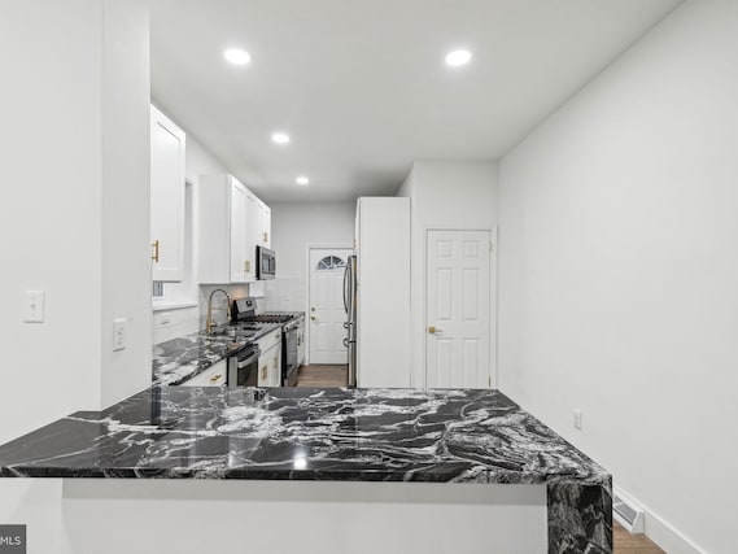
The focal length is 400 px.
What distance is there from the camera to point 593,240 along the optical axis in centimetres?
271

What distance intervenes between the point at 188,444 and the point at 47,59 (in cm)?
130

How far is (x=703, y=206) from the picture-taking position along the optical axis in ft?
6.13

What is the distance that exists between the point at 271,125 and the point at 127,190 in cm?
223

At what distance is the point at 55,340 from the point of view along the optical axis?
124cm

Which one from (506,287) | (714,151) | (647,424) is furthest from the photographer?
(506,287)

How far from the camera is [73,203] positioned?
1249mm

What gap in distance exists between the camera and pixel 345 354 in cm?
674

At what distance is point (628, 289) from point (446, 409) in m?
1.62

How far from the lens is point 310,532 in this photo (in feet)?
3.27

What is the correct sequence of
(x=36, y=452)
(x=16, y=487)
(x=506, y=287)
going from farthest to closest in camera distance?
(x=506, y=287)
(x=16, y=487)
(x=36, y=452)

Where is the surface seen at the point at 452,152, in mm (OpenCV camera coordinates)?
(846, -1278, 4175)

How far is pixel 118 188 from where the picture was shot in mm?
1343

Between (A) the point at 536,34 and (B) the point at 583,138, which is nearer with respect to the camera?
(A) the point at 536,34

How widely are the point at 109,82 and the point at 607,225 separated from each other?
8.77 feet

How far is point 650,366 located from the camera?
218 centimetres

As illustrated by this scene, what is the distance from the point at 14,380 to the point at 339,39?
6.98 feet

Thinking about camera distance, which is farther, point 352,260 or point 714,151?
point 352,260

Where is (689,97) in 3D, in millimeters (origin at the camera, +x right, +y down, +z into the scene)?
(1501, -841, 1960)

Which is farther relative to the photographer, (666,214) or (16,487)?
(666,214)

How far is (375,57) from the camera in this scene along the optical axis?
7.82 feet

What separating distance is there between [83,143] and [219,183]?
8.47ft

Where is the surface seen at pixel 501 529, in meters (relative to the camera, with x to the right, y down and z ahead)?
(0.33, 0.63, 1.01)
